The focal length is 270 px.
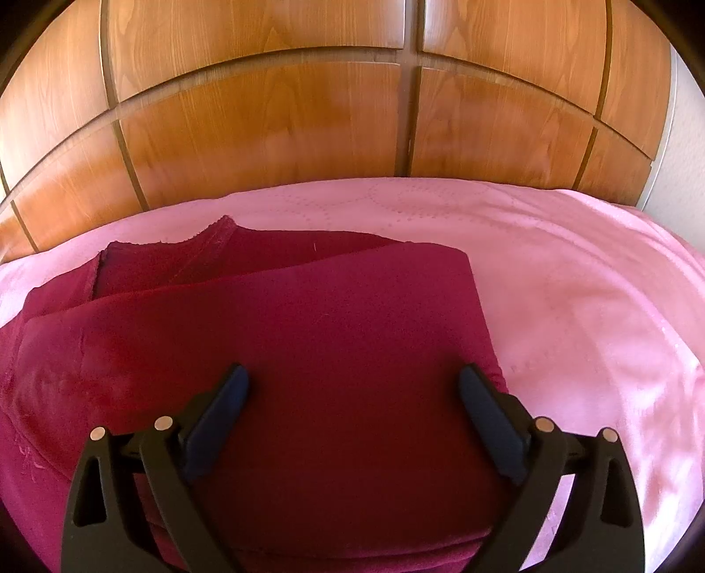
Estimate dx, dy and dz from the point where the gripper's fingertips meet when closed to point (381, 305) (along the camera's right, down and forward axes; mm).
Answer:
(13, -32, 1)

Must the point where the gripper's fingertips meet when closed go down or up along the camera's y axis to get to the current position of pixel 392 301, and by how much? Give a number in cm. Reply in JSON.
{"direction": "up", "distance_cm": 3.3}

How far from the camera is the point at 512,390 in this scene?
0.362ft

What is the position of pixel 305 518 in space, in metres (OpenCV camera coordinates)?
(-0.016, 0.077, 0.069)

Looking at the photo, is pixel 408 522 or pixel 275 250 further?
pixel 275 250

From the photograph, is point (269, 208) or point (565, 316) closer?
point (565, 316)

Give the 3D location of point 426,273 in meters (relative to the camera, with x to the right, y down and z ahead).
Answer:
(0.041, -0.012, 0.143)

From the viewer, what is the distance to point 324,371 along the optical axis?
109 mm

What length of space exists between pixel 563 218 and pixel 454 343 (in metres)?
0.29

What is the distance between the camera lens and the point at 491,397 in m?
0.08

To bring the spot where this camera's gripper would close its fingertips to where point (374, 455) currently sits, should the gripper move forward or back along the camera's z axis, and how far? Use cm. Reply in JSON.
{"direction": "back", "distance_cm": 4.2}

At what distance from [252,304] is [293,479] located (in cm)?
8.3

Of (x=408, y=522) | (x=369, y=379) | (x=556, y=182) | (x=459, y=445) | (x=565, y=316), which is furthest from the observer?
(x=556, y=182)

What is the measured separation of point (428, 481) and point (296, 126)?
34.9 cm

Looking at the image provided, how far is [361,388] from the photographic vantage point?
0.10m

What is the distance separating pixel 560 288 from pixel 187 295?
0.825 ft

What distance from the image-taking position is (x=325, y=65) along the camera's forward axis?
0.730ft

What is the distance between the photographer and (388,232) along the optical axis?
215mm

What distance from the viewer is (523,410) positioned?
71mm

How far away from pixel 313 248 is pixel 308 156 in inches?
8.06

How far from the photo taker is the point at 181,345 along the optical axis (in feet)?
0.37

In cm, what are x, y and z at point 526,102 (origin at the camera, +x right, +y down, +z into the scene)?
(25.4, -27.9, 25.5)

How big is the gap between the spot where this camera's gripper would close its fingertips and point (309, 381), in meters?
0.03

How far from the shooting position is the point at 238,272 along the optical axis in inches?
5.96

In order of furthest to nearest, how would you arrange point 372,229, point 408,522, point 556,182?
point 556,182 → point 372,229 → point 408,522

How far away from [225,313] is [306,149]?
0.26 meters
